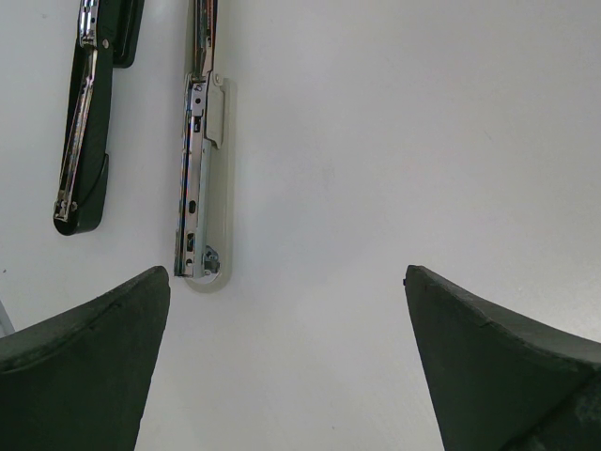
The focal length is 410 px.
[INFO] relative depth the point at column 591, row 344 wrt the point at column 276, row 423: -203 mm.
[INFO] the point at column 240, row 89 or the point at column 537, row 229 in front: The point at column 537, row 229.
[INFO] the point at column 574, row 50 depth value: 237 mm.
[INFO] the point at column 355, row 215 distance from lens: 269 mm.
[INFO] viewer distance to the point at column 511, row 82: 246 mm.
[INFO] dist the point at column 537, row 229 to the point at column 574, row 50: 106 mm.
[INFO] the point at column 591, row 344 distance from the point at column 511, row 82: 212 mm.
